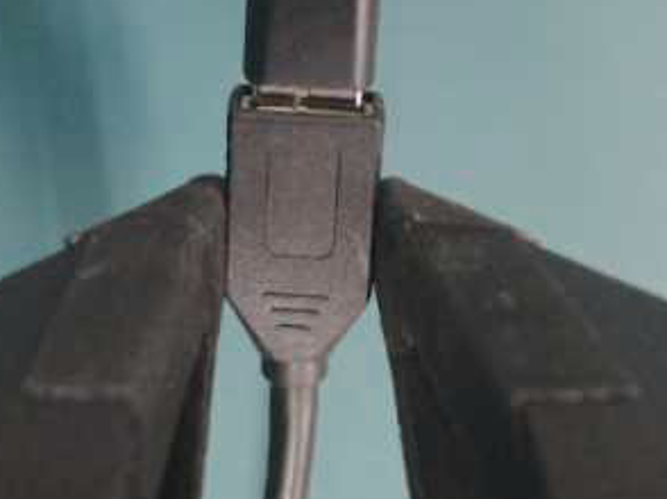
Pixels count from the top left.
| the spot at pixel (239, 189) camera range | 15.7 cm |
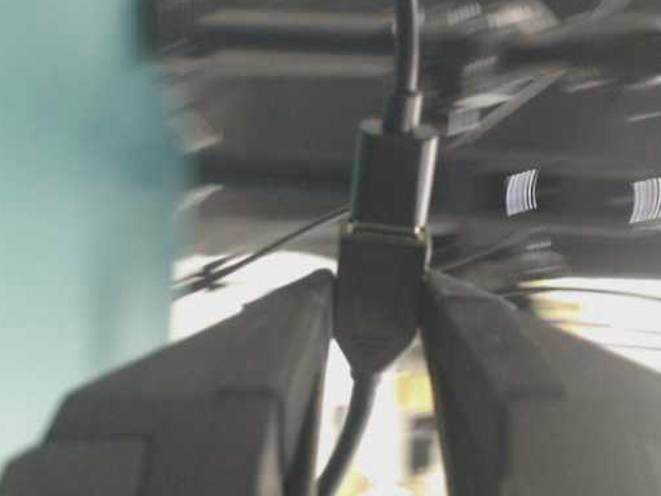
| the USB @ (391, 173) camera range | 15.5 cm |
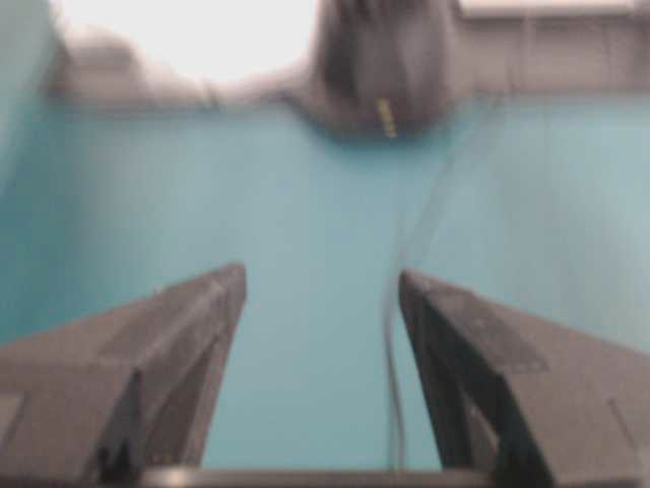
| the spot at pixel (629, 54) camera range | 66.9 cm |
